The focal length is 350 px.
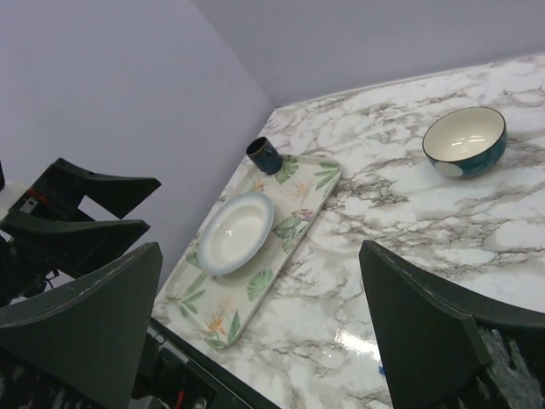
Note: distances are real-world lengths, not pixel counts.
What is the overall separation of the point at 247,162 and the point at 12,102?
0.548m

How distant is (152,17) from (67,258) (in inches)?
29.04

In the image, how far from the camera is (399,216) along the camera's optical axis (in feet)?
1.881

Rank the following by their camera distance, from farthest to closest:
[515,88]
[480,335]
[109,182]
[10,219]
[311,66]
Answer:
[311,66] > [515,88] > [109,182] > [10,219] > [480,335]

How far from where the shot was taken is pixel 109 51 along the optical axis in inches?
31.06

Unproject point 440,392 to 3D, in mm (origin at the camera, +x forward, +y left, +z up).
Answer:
(78, -39, -43)

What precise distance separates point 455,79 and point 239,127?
0.593 meters

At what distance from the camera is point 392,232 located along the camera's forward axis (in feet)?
1.849

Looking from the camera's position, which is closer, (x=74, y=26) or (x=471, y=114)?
(x=471, y=114)

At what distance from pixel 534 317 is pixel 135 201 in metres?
0.430

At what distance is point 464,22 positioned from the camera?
0.632 meters

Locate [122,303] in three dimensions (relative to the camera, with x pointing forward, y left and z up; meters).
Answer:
(0.110, 0.048, -0.032)

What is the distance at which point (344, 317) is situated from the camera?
1.716 feet

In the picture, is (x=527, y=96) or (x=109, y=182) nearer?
(x=109, y=182)

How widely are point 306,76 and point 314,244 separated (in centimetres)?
52.7

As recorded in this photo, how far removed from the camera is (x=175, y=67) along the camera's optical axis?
0.899m

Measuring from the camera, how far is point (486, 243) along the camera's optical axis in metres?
0.462

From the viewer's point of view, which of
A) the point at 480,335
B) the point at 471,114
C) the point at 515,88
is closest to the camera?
the point at 480,335

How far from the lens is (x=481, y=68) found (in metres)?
0.667

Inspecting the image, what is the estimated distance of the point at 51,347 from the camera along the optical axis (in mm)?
76

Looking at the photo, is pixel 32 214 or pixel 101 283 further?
pixel 32 214

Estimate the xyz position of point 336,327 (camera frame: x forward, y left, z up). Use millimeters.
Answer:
(521, -97, -187)

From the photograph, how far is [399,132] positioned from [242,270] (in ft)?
1.402
